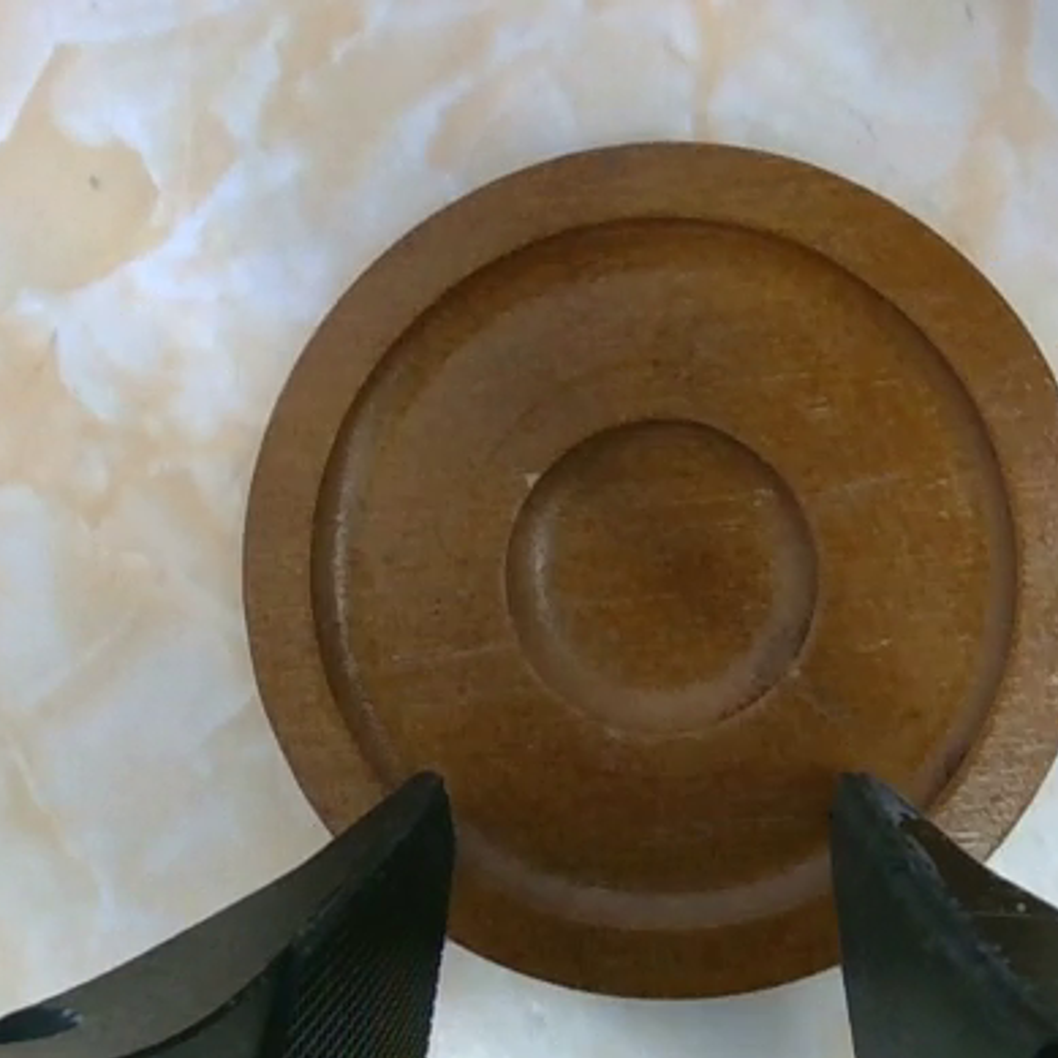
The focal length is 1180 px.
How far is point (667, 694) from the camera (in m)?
0.158
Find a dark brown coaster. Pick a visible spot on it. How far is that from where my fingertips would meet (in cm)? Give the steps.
Where the fingertips would meet: pixel (639, 805), depth ≈ 14.9 cm
Dark brown coaster: pixel (673, 523), depth ≈ 15.7 cm
Ahead = object depth - fingertip depth = 15.7 - 14.9 = 0.8 cm
Right of the fingertips ≈ 0.4 cm
Down from the fingertips ≈ -3.6 cm
Straight-line distance = sqrt(ahead^2 + right^2 + down^2) = sqrt(0.8^2 + 0.4^2 + (-3.6)^2) = 3.7 cm
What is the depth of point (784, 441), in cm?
15.4
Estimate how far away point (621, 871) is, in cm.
15.9
